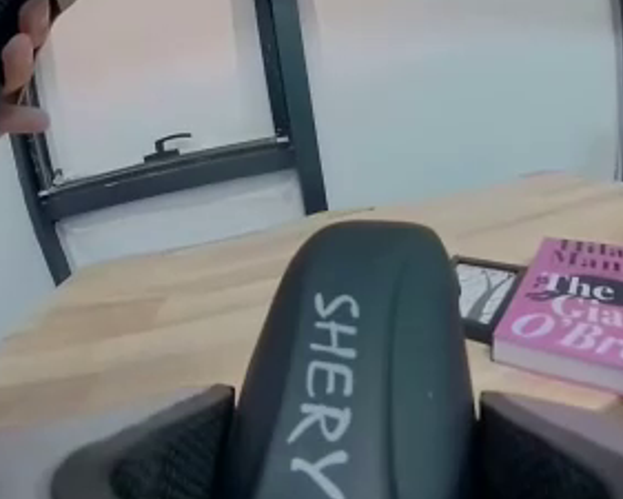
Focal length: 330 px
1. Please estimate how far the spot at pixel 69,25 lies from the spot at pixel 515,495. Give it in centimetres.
140.1 centimetres
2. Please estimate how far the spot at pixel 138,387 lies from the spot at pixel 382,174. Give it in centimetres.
104.0 centimetres
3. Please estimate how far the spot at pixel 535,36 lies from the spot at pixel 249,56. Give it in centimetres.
118.8 centimetres
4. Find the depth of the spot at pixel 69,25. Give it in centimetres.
85.5 centimetres
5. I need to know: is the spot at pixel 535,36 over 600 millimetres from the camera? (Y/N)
Y
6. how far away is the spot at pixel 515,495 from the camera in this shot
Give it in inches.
2.4 inches
